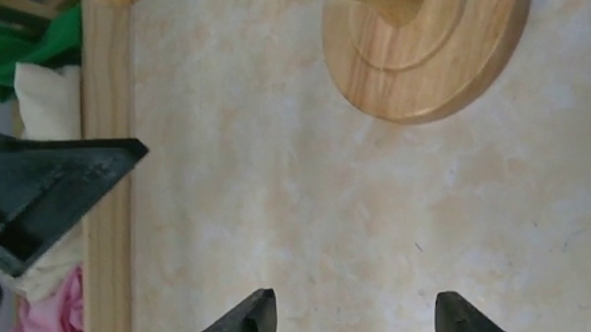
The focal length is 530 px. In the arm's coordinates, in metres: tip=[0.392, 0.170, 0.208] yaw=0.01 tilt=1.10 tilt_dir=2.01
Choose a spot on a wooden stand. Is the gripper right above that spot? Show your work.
Wooden stand: pixel (428, 31)
Spot straight below the gripper: (572, 282)
Gap right in the image ≈ -0.072 m
Gap up in the image ≈ 0.154 m
Image right, in the arm's axes = (cos(yaw), sin(yaw)) = (cos(0.01), sin(0.01)) = (1.000, 0.010)
Image up, in the arm's axes = (-sin(yaw), cos(yaw)) = (-0.010, 1.000)
Move = gap right × image right + gap up × image up = -0.072 × (1.000, 0.010) + 0.154 × (-0.010, 1.000) = (-0.074, 0.153) m
New position = tip + move = (0.392, 0.170) + (-0.074, 0.153) = (0.318, 0.323) m
Distance to move = √((-0.074)² + 0.153²) = 0.170 m
Lined up (within 0.02 m)? 0.170 ≥ 0.02, so no
